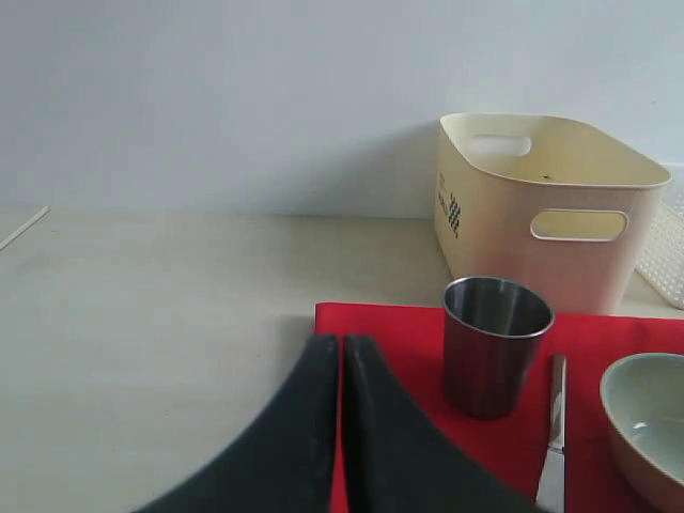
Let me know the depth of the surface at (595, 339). 0.470 meters
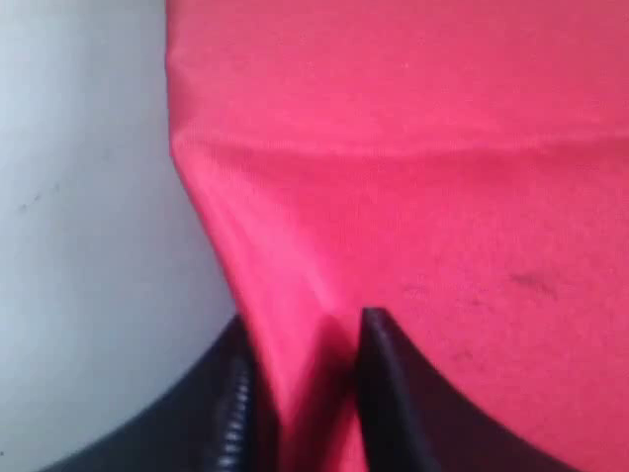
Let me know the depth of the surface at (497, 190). 0.140 meters
